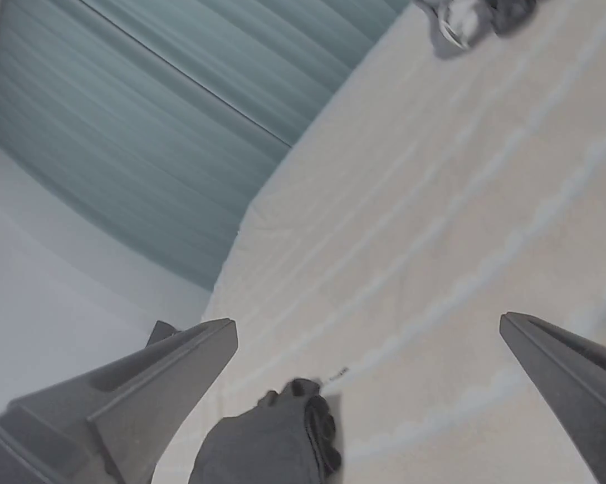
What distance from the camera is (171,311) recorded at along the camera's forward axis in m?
2.434

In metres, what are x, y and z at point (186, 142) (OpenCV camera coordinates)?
(-0.790, -0.622, 1.815)

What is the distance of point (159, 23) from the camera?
1381mm

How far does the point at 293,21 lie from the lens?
1.261m

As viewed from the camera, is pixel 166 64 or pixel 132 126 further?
pixel 132 126

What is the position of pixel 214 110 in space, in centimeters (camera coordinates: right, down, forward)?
(-57.1, -77.7, 165.6)

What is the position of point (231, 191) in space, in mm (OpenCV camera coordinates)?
(-493, -335, 1975)

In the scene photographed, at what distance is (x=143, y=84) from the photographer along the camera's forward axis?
1640mm

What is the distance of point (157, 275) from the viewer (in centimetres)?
250.4

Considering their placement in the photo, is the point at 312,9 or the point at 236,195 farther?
the point at 236,195

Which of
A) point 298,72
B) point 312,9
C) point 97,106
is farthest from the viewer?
point 97,106

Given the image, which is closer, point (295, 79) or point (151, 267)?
point (295, 79)

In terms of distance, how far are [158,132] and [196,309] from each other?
1.506 m

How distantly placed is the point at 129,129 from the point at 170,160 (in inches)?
15.70

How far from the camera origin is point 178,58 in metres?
1.495

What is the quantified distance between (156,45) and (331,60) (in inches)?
44.19

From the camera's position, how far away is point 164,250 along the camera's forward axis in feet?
8.022

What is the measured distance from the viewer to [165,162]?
1935 mm

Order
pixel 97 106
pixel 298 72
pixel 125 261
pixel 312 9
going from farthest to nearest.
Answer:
1. pixel 125 261
2. pixel 97 106
3. pixel 298 72
4. pixel 312 9

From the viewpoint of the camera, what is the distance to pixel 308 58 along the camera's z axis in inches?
53.93

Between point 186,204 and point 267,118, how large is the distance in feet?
3.056

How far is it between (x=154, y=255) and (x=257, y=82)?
5.849 feet

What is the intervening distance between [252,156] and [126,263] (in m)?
1.518
